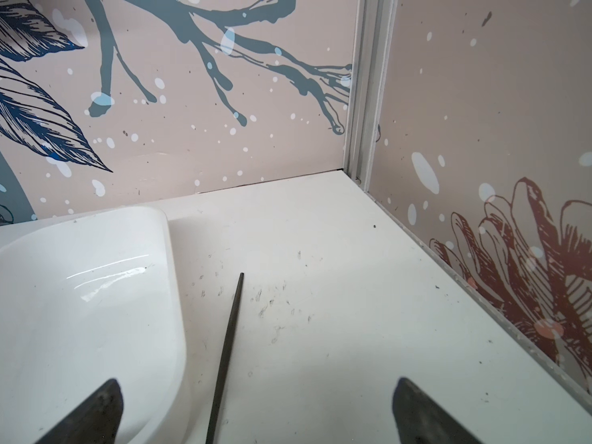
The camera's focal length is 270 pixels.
Along the approach axis only, how far from the fingertips to the white dish at pixel (65, 316)?
Around 14.6cm.

If I wanted my jaws lined up with the white dish at pixel (65, 316), how far would I slide sideways?
19.5cm left.

